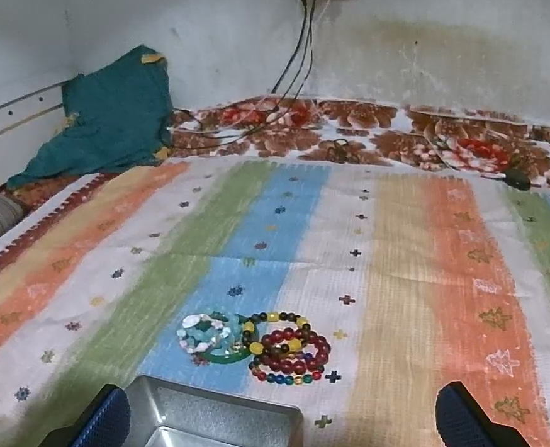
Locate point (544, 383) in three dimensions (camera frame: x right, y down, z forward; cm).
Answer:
(28.8, 15.8, 31.3)

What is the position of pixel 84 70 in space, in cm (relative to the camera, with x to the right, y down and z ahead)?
(-73.7, -62.4, 130.2)

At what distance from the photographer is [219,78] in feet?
3.927

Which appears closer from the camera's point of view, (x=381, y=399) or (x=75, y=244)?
(x=381, y=399)

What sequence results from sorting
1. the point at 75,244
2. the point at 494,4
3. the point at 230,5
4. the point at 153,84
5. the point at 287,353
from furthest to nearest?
the point at 153,84 > the point at 230,5 > the point at 494,4 > the point at 75,244 > the point at 287,353

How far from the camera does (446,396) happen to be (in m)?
0.100

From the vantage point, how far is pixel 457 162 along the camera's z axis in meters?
0.858

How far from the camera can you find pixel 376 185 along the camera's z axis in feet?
2.500

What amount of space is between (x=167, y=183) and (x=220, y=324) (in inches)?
18.98

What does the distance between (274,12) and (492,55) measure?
2.122 feet

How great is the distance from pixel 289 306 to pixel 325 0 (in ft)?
3.090

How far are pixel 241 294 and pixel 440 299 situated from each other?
0.825 feet

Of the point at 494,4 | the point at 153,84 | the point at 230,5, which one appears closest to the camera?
the point at 494,4

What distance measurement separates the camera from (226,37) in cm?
113.1

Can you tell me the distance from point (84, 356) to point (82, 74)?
1.283m

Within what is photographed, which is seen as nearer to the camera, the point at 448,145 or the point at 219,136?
the point at 448,145

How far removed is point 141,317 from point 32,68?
1171 millimetres

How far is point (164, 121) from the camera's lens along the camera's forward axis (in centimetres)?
114.2

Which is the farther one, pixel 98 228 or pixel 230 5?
pixel 230 5

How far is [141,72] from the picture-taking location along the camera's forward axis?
1180mm

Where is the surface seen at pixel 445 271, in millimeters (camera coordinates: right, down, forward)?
(236, 60, 496)

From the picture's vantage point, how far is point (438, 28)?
0.941 meters

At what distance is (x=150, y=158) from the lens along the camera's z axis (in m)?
0.983
